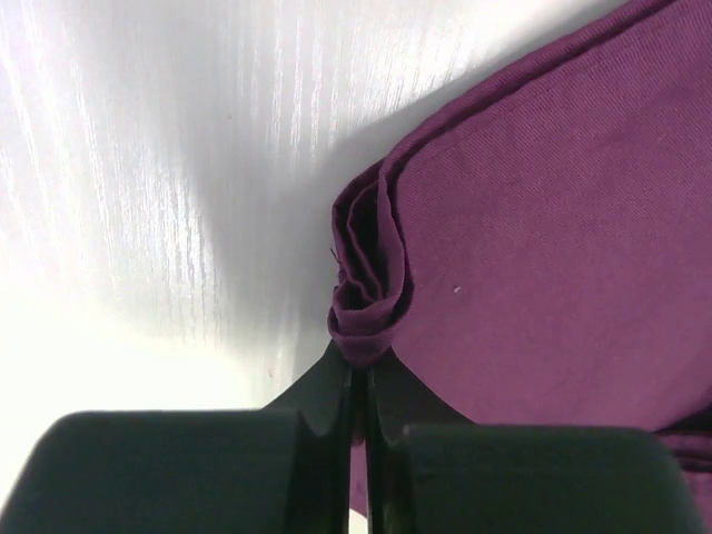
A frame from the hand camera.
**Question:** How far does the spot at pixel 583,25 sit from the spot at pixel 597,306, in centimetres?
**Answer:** 10.2 cm

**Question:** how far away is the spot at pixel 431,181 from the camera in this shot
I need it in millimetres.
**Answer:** 123 mm, roughly.

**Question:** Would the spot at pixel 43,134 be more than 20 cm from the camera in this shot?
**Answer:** nope

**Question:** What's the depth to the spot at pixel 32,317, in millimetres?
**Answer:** Roughly 123 mm from the viewpoint.

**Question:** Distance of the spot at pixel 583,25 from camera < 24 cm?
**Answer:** yep

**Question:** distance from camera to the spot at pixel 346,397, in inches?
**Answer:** Roughly 3.4 in from the viewpoint.

